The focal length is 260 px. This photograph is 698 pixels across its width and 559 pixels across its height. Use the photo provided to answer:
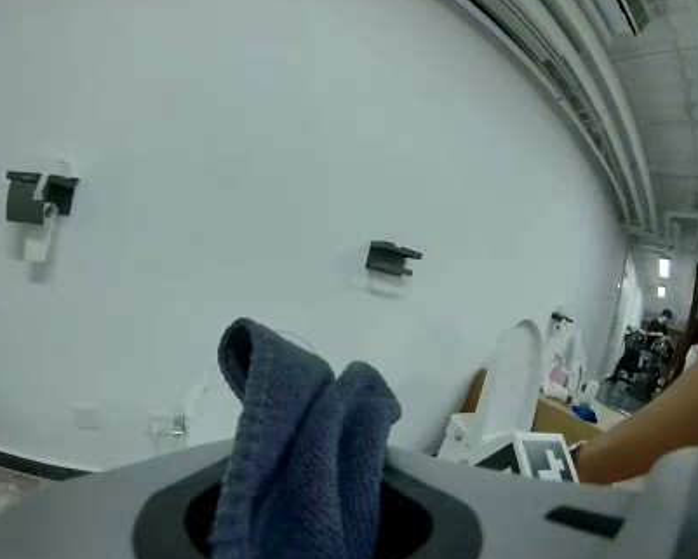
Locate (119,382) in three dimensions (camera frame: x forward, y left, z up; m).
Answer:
(0.568, 0.684, -0.301)

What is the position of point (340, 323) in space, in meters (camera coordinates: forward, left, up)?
(0.912, 0.029, -0.151)

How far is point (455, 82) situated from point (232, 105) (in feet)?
3.26

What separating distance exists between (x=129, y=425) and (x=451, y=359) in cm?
137.4

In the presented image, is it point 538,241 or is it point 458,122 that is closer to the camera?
point 458,122

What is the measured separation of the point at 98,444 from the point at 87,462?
4.27 inches

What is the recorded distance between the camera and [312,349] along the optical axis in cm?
87.2

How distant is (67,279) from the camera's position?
478 millimetres

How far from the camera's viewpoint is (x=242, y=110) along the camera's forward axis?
67.4 cm

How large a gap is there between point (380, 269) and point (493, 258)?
2.368 feet

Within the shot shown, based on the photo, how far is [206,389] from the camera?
0.44 metres

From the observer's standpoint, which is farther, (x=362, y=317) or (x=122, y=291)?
(x=362, y=317)

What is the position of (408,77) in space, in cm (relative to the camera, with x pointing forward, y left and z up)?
(93.8, -25.9, 80.2)

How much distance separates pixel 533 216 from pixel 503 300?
0.55 metres

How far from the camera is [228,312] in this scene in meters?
0.72

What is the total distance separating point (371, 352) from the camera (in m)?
0.99

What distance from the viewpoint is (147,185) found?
0.57 metres

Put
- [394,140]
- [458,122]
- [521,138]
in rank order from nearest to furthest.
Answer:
[394,140], [458,122], [521,138]

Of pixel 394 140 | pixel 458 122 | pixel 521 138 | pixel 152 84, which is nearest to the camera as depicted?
pixel 152 84

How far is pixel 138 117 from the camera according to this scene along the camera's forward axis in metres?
0.53

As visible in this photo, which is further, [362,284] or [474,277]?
[474,277]

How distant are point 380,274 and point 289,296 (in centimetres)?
34.6

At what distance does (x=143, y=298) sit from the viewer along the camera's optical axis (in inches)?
23.46
